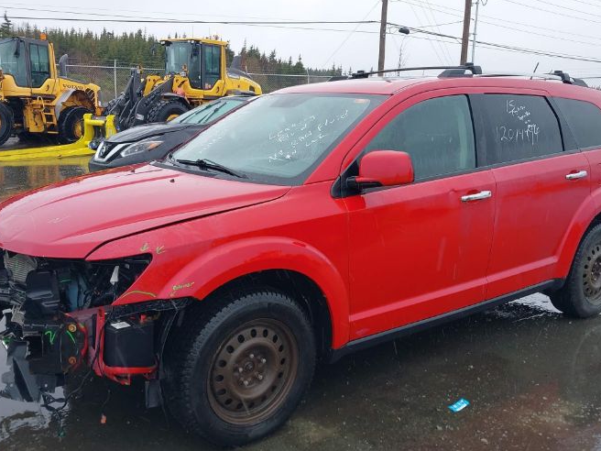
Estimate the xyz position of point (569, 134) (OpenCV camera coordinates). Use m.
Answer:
(2.04, -0.69, 4.57)

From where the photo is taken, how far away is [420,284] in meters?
3.64

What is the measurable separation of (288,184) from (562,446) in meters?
1.99

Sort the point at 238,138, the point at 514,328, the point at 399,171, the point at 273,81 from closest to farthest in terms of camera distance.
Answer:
the point at 399,171
the point at 238,138
the point at 514,328
the point at 273,81

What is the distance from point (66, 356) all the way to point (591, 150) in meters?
4.00

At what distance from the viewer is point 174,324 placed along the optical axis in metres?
2.88

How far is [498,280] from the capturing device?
161 inches

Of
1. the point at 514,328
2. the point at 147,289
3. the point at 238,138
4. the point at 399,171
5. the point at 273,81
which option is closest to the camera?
the point at 147,289

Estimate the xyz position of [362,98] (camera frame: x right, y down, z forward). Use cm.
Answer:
(38, -78, 370)

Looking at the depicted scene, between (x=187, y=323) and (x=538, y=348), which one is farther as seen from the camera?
(x=538, y=348)

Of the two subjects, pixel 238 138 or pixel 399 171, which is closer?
pixel 399 171

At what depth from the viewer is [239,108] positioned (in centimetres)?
449

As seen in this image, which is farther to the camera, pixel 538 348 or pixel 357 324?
pixel 538 348

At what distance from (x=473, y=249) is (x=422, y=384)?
91 cm

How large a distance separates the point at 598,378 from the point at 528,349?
0.52m

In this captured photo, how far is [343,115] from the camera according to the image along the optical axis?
3.61 metres

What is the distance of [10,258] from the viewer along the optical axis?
10.2 feet

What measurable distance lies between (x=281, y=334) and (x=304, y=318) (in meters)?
0.14

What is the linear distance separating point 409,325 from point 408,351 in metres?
0.69

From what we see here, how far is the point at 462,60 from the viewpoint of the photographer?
28.8m

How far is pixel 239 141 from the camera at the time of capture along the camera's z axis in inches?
153

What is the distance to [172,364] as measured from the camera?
2.85m

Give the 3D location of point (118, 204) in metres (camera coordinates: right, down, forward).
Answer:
(-0.91, -0.10, 3.03)
